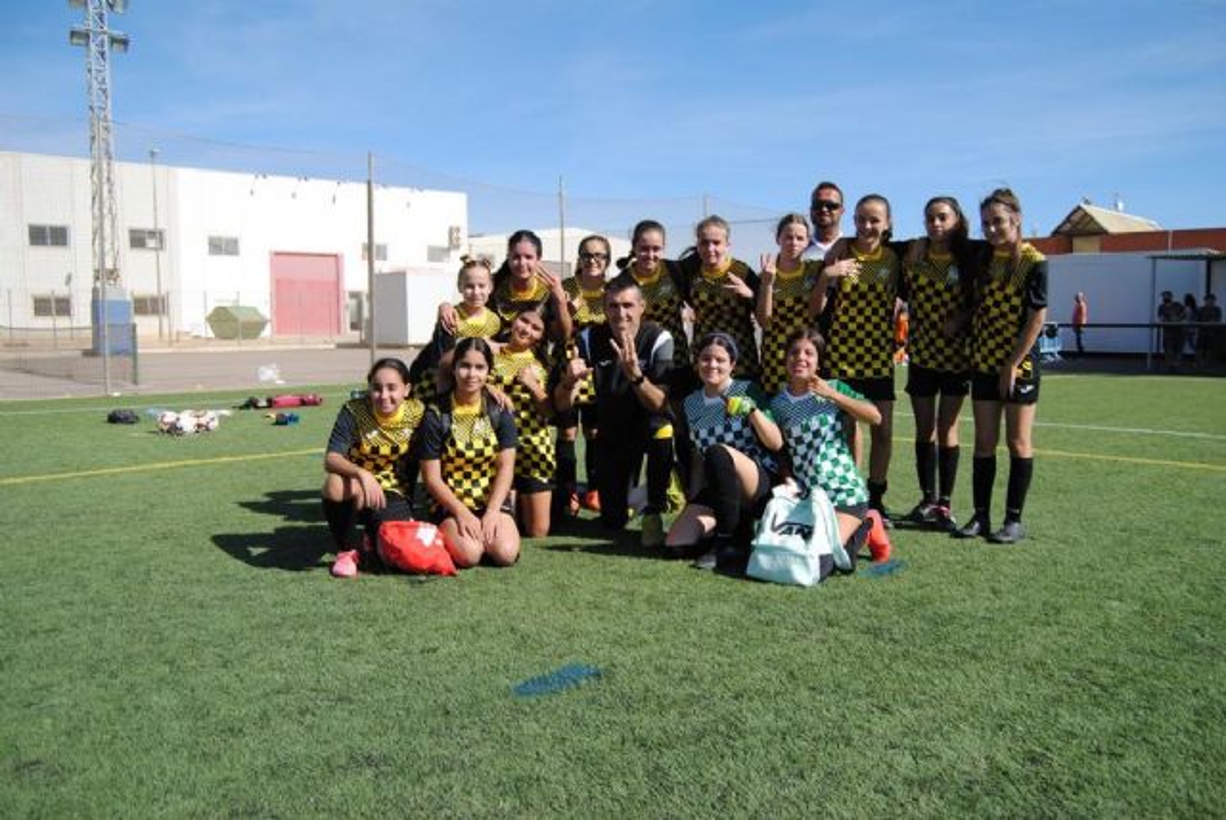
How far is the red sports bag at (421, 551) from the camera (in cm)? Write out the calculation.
Edges: (377, 551), (450, 555)
Real span ≈ 34.8 cm
Span in the image = √((450 - 377)² + (555 - 551)²) = 73 px
Focal length ≈ 1000 px
Distance from the camera = focal length · real span / span in the image = 1000 · 34.8 / 73 = 476.7 cm
